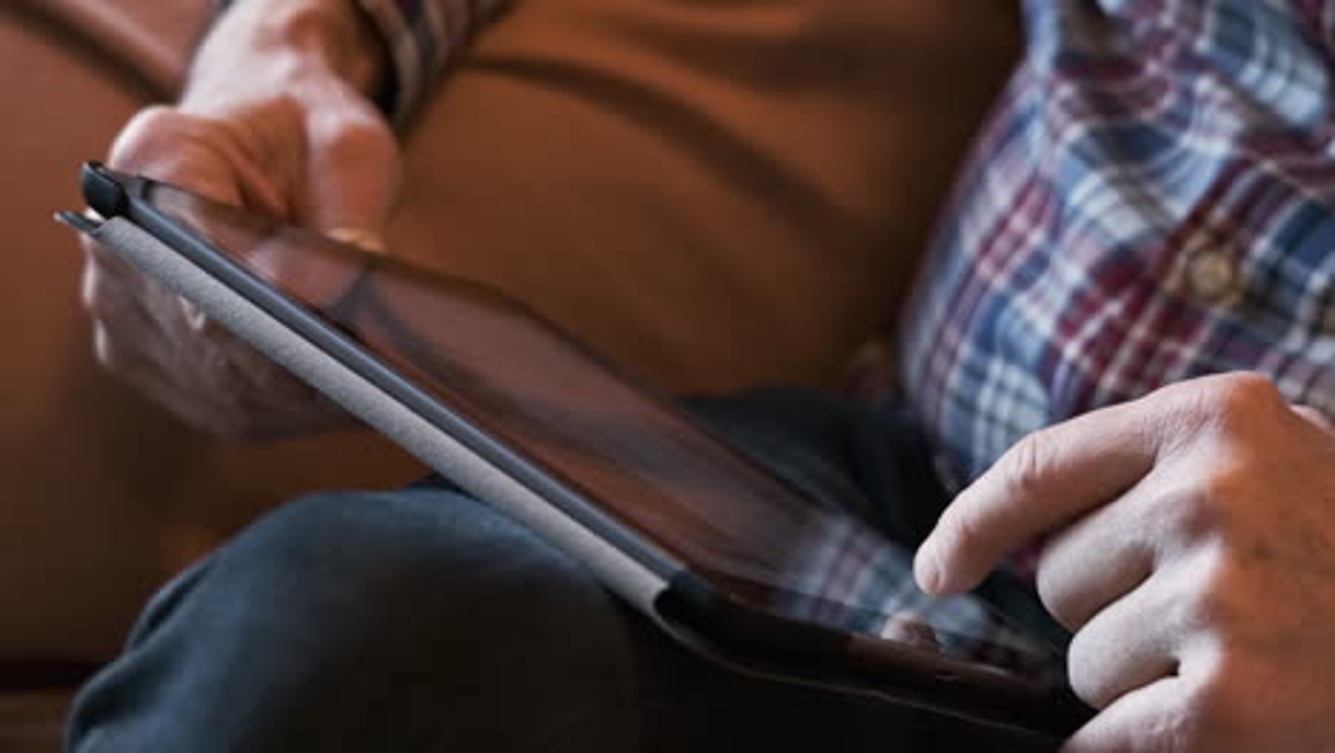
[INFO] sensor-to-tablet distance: 65 cm
